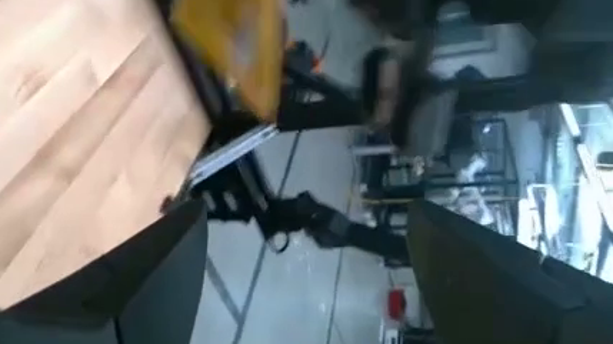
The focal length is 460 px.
(1) What's the distance to the spot at pixel column 310, row 291 from the camera position? [feet]
Solution: 12.6
(2) Depth reading at the spot at pixel column 547, row 164? [feet]
Solution: 17.0
(3) What's the distance from my viewpoint to the spot at pixel column 396, row 324? [feet]
Solution: 18.6
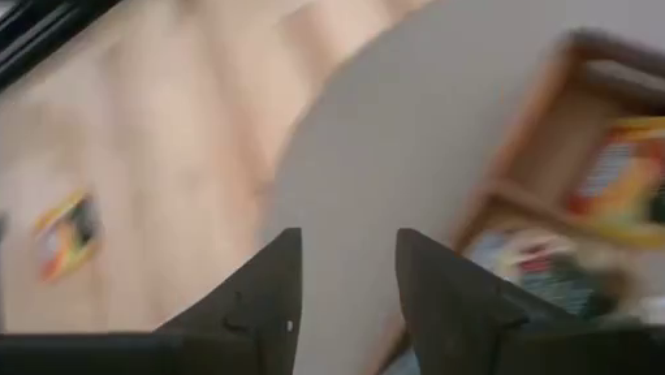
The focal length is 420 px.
(4) What's the distance to the spot at pixel column 85, row 297 from the camera position? [feet]
Solution: 1.2
(5) Depth reading at the spot at pixel column 584, row 208? [feet]
Solution: 0.7
(6) What's the distance from my viewpoint to the spot at pixel column 99, row 287? [feet]
Solution: 1.2
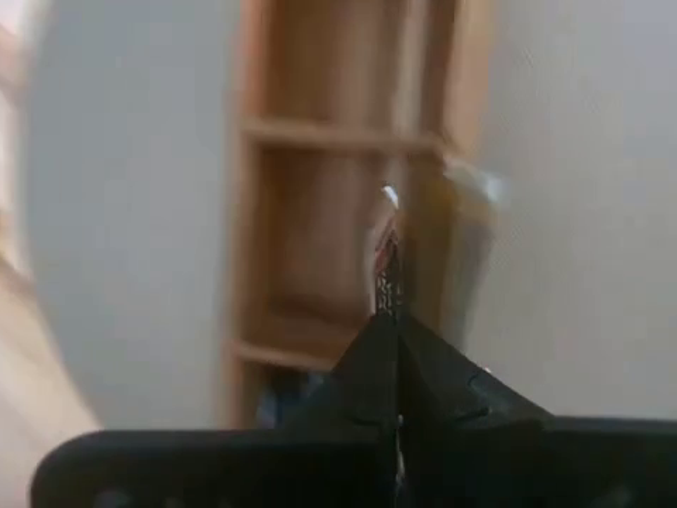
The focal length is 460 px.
(7) What's the distance to the spot at pixel column 0, row 196 from the camera position? [feet]
Solution: 0.8
(8) Depth reading at the spot at pixel column 669, row 175? [feet]
Solution: 0.6
(9) What's the distance from my viewpoint to the spot at pixel column 336, row 299? [feet]
Solution: 0.6
